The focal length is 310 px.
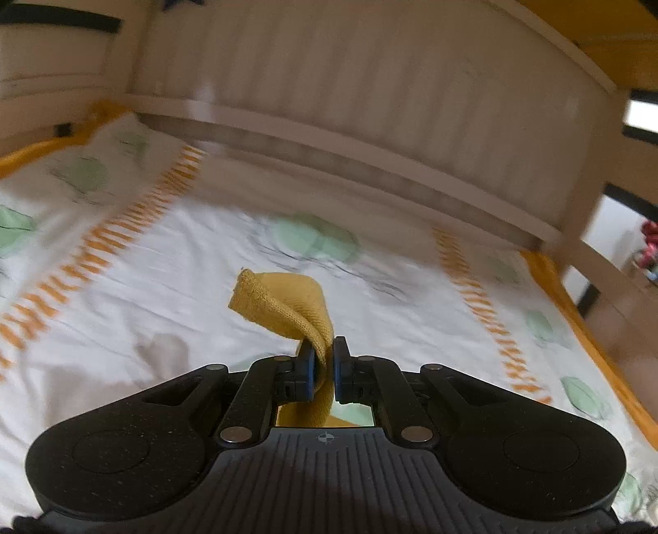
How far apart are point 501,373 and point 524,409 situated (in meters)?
0.502

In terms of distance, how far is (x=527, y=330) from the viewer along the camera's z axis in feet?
2.041

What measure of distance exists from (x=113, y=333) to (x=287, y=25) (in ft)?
3.210

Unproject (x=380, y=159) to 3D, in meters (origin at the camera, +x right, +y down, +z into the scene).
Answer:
(0.175, -0.367, 0.912)

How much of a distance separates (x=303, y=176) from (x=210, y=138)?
35.6 centimetres

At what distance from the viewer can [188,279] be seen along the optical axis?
46.0 cm

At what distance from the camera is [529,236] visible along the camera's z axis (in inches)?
39.65

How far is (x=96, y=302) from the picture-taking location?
0.343 metres

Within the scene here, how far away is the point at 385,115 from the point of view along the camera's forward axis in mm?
878

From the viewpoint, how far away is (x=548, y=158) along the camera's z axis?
0.878 meters

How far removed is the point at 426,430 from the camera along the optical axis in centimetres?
6.0

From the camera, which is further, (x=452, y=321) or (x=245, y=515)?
(x=452, y=321)

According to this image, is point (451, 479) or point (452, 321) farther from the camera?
point (452, 321)

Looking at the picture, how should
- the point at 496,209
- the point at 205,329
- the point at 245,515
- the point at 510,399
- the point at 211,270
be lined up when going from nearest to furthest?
the point at 245,515
the point at 510,399
the point at 205,329
the point at 211,270
the point at 496,209

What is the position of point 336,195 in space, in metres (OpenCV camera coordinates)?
(0.034, -0.238, 0.893)

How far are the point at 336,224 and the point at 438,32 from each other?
2.462ft

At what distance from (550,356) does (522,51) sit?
1.018 metres

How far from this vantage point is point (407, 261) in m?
0.754

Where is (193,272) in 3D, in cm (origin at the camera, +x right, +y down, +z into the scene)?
(-22.0, -0.4, 47.9)

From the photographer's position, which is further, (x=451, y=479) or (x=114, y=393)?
(x=114, y=393)

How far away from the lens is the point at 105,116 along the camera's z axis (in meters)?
0.680

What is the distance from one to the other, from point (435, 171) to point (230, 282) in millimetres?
756

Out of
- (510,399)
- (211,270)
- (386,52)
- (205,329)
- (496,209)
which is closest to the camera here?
(510,399)
